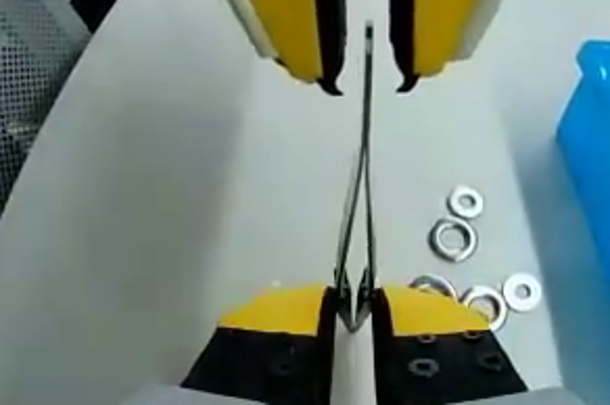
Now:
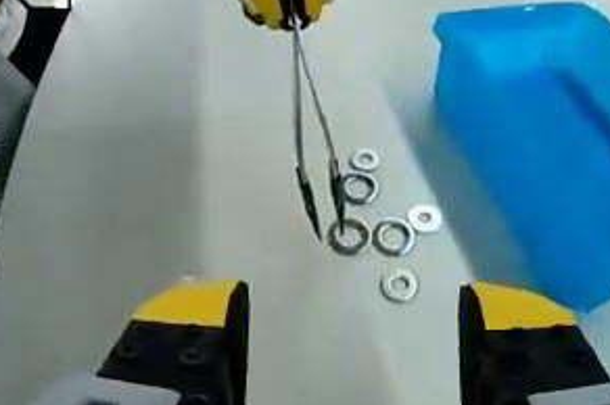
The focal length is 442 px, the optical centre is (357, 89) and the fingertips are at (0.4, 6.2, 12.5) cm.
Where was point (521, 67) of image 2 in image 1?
out of view
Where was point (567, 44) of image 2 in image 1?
out of view
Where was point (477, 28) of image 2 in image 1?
out of view
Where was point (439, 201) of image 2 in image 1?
[543, 273]
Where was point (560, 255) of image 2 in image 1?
out of view
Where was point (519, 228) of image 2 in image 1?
out of view
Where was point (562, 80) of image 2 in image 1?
out of view
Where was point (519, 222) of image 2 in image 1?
out of view
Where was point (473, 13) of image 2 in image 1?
out of view
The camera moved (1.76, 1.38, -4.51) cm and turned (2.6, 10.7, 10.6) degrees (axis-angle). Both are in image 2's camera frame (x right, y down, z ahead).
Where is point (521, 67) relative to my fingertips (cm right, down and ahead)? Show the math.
Match in image 1: out of view, so can't triangulate
Depth ≈ 27.8 cm
Right of the camera ≈ 10.8 cm
Down from the camera ≈ -1.4 cm
Offset = (right, down, depth) - fingertips = (10.8, -1.4, 27.8) - (0.4, 6.2, 12.5) = (10.4, -7.6, 15.3) cm
Between the fingers? no
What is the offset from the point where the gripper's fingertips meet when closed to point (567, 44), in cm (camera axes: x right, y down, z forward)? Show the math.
Match in image 1: out of view, so can't triangulate
Depth ≈ 27.7 cm
Right of the camera ≈ 14.3 cm
Down from the camera ≈ -3.0 cm
Offset = (right, down, depth) - fingertips = (14.3, -3.0, 27.7) - (0.4, 6.2, 12.5) = (13.9, -9.2, 15.2) cm
Between the fingers? no
